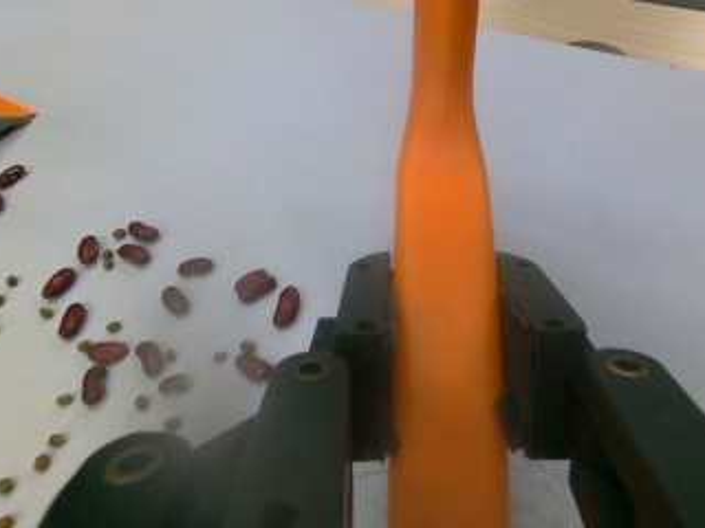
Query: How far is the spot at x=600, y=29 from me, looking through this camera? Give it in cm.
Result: The depth is 30.7cm.
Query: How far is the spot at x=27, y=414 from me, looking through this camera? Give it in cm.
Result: The depth is 19.1cm.
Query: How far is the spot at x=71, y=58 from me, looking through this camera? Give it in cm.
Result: The depth is 34.8cm.
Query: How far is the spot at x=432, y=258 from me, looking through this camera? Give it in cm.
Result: The depth is 8.7cm.
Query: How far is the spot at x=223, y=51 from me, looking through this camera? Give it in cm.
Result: The depth is 32.1cm.
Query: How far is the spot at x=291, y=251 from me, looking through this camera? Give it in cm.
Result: The depth is 21.4cm.
